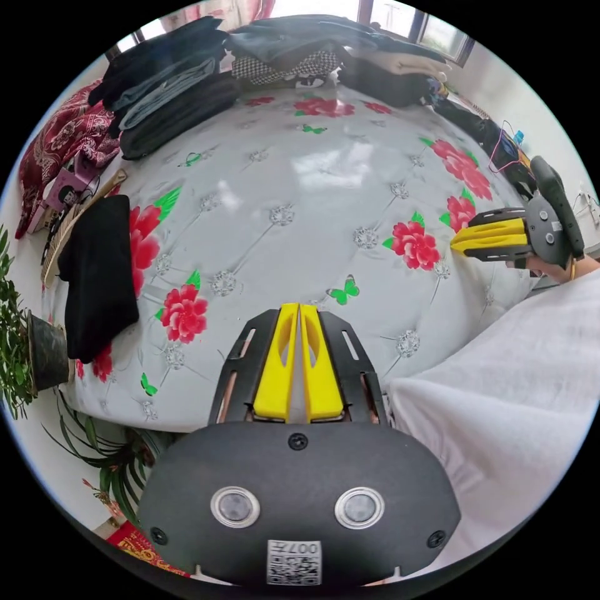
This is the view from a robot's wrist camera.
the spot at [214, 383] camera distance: 194 mm.
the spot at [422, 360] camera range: 200 mm.
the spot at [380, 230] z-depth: 225 mm.
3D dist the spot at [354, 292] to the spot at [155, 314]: 293 mm.
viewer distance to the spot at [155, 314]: 216 mm.
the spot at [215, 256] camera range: 223 mm.
